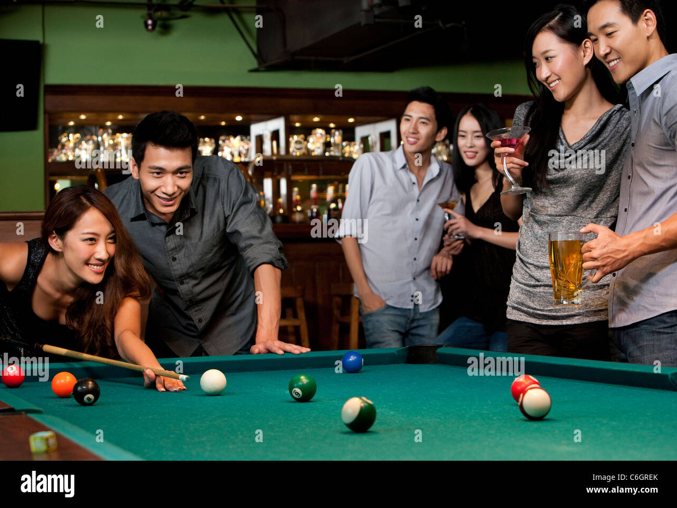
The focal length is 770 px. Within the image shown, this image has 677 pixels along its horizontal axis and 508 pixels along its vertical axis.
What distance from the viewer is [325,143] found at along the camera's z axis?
7.41 meters

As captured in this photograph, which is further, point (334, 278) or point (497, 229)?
point (334, 278)

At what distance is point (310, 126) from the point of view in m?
7.58

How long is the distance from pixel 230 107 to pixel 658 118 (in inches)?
204

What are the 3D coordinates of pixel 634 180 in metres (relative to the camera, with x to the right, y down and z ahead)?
(0.88, -0.22, 2.30)

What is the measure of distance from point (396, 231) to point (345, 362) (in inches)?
65.5

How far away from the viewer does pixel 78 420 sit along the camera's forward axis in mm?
1534

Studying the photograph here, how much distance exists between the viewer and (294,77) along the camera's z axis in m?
7.23

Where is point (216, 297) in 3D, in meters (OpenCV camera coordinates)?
(-0.49, 0.17, 3.07)

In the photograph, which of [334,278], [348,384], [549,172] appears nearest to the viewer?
[348,384]

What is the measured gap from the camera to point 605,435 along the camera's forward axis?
133 centimetres

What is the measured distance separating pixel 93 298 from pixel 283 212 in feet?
14.4

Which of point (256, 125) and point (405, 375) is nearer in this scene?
point (405, 375)

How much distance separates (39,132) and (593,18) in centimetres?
554

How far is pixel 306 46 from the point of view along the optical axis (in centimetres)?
636

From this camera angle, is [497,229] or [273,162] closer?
[497,229]

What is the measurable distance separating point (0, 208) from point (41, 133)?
73 cm

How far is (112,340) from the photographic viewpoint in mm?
2634

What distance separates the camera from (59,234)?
2601 millimetres

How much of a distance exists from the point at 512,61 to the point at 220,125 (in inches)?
122

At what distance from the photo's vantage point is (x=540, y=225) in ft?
8.46

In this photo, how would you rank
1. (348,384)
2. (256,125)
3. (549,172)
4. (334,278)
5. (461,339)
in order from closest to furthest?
(348,384), (549,172), (461,339), (334,278), (256,125)
